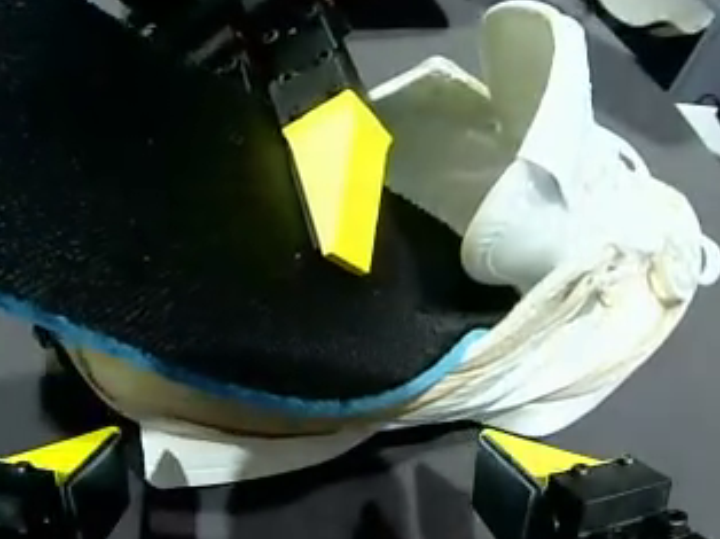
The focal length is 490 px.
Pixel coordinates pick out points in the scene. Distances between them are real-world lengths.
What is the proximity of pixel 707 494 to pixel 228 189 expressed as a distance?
0.889 feet

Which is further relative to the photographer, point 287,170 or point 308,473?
point 308,473

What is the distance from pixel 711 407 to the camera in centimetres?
21.6

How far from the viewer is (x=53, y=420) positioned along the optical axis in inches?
6.44

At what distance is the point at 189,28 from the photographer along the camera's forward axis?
0.14m

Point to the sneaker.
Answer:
(569, 223)

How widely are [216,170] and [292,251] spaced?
22 mm

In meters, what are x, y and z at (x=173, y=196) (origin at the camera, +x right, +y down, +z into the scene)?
(-0.031, -0.012, 0.076)

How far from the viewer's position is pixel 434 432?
0.628 feet

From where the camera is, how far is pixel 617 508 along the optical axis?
0.07 m

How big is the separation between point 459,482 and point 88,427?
0.15m

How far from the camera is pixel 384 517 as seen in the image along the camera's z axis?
0.561ft

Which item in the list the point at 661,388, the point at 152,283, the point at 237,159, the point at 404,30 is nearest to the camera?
the point at 152,283

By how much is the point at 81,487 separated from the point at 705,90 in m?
1.28

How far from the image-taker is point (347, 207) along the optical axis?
105 mm

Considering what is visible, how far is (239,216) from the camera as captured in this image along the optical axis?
0.288ft

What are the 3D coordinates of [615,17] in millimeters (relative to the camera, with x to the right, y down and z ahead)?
(956, -913, 1427)

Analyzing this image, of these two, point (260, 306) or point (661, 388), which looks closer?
point (260, 306)
